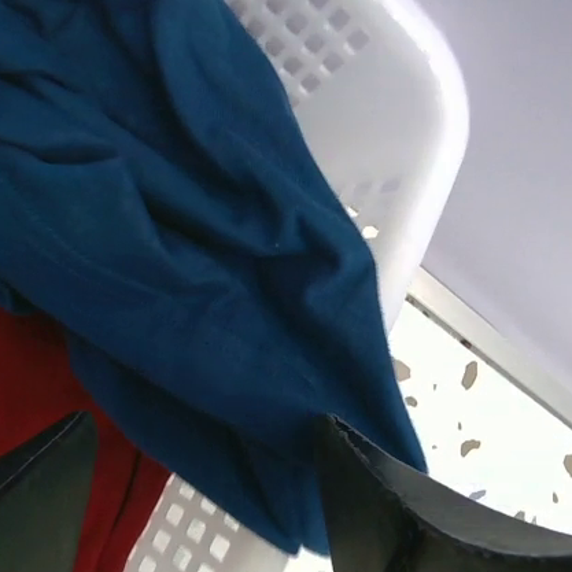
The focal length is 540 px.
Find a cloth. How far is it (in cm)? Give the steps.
Position in the image: (103, 157)
Edge pixels: (43, 310), (261, 51)
Size in pixels = sqrt((261 - 43)**2 + (310 - 51)**2) = 339 px
Actual size ~ 9.8 cm
Depth = focal length * actual size / size in pixels = 540 * 9.8 / 339 = 15.6 cm
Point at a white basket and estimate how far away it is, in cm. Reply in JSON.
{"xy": [371, 76], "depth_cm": 20.9}
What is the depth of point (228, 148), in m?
0.151
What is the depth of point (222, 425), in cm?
16.1
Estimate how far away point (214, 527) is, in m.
0.181
